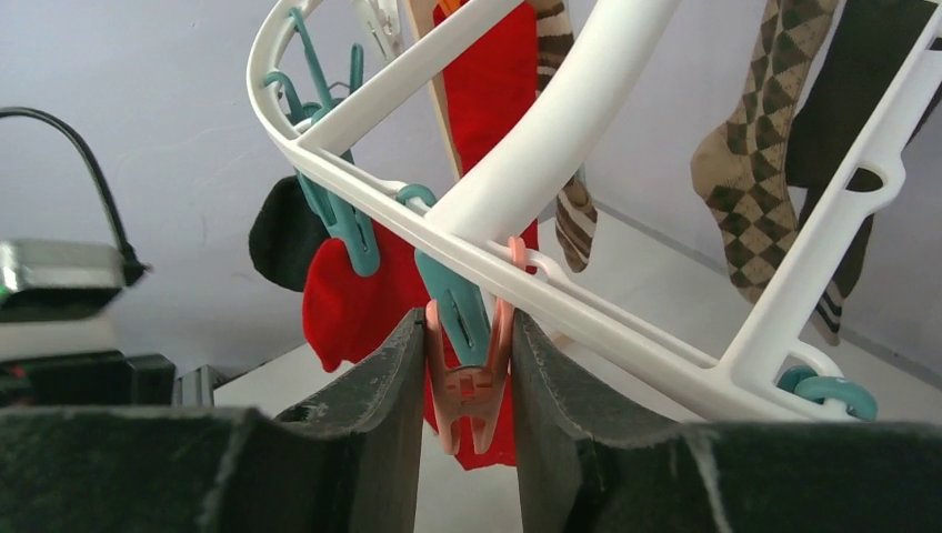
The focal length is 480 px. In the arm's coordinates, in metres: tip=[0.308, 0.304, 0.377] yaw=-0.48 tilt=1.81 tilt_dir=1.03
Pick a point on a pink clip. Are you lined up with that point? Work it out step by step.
Pink clip: pixel (467, 389)
Spot straight below the gripper: (464, 323)
Gap right in the picture ~ 0.001 m
Gap up in the picture ~ -0.023 m
Picture right, in the arm's axes = (cos(yaw), sin(yaw)) = (cos(-0.48), sin(-0.48)) = (0.887, -0.462)
Picture up, in the arm's axes = (-sin(yaw), cos(yaw)) = (0.462, 0.887)
Move = gap right * picture right + gap up * picture up = 0.001 * (0.887, -0.462) + (-0.023) * (0.462, 0.887) = (-0.010, -0.021) m
New position = tip + move = (0.308, 0.304) + (-0.010, -0.021) = (0.298, 0.283) m
Distance to move = sqrt((-0.010)**2 + (-0.021)**2) = 0.023 m
Lined up (within 0.02 m)? 0.023 >= 0.02, so no
